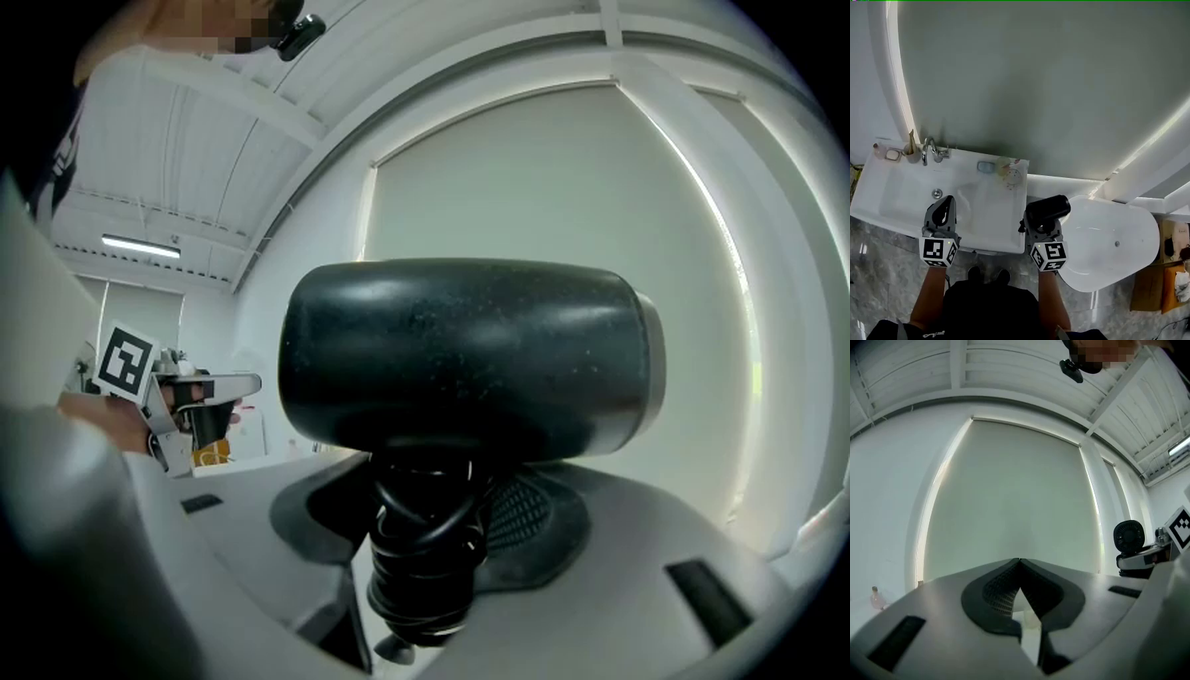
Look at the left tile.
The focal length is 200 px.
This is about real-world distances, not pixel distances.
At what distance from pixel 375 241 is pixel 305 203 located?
105.2 cm

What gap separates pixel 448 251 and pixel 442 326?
0.773 metres

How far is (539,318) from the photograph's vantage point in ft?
0.193

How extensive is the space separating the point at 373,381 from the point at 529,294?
5.8 cm

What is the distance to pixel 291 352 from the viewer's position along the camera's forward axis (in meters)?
0.067

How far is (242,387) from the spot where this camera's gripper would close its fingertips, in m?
0.231

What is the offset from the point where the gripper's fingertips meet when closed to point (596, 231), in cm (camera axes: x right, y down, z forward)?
(53.7, -39.5, 36.2)

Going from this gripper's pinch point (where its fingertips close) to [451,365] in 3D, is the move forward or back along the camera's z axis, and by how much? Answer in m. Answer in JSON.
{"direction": "back", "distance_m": 0.046}

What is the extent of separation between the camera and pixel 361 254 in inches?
40.23

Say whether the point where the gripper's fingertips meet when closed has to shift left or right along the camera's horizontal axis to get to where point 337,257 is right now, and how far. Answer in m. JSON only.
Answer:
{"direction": "left", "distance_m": 0.451}

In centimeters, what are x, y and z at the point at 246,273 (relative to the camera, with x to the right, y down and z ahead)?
(-286.9, -108.2, 245.1)

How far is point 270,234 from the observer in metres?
1.791

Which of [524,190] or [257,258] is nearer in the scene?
[524,190]

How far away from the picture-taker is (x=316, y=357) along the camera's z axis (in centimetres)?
6.4

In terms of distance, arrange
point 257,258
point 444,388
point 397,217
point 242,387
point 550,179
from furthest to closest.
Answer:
point 257,258
point 397,217
point 550,179
point 242,387
point 444,388

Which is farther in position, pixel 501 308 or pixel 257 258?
pixel 257 258

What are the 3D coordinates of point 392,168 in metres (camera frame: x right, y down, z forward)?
(-0.221, -1.097, 1.029)

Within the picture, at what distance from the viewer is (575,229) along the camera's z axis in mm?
505

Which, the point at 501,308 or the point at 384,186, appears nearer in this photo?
the point at 501,308

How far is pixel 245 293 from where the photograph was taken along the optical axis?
7.475 ft

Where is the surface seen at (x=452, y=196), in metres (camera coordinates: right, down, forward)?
(0.115, -0.637, 0.763)

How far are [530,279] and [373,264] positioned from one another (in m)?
0.059

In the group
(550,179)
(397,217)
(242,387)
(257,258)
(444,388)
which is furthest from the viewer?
(257,258)

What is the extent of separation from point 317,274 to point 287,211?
234.8 centimetres

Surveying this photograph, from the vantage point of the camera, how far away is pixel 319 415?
0.222 feet

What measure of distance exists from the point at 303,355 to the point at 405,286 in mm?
44

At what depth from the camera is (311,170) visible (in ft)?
3.778
